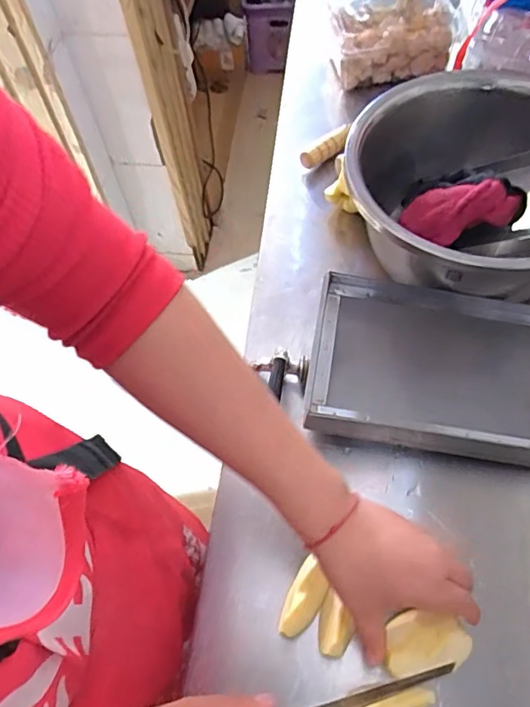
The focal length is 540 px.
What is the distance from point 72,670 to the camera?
317 mm

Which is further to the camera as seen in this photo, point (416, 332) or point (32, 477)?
point (416, 332)

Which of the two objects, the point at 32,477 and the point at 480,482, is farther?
the point at 480,482

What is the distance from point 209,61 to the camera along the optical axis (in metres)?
1.889

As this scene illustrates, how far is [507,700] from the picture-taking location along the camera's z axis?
0.377m

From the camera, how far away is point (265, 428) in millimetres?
350

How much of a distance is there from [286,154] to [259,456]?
1.626 feet

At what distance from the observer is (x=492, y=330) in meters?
0.527

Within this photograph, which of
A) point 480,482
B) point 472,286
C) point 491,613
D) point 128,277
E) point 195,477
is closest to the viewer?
point 128,277

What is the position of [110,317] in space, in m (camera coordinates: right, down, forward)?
(-0.090, -0.017, 0.328)

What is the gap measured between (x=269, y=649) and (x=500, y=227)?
45.3 centimetres

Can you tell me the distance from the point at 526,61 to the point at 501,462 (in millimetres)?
499

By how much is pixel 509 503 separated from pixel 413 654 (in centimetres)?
16.7

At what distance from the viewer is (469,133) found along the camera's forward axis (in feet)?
2.096

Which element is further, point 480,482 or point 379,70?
point 379,70

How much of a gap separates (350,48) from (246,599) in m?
0.713

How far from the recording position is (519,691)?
14.96 inches

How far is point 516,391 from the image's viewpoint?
1.702 feet

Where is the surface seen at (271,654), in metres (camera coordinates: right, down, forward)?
(0.007, 0.248, 0.413)

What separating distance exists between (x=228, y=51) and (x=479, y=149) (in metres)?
1.499

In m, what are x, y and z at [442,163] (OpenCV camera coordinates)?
(0.215, -0.219, 0.668)

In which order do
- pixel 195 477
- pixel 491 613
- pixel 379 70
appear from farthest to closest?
1. pixel 195 477
2. pixel 379 70
3. pixel 491 613

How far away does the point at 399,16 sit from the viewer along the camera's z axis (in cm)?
78.3
